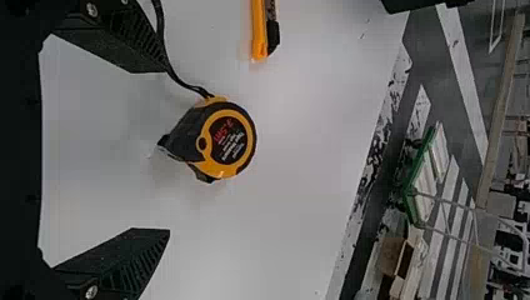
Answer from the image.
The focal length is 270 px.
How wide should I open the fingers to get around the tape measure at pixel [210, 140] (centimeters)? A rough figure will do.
about 8cm
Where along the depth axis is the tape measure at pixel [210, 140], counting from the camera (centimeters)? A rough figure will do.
about 25cm
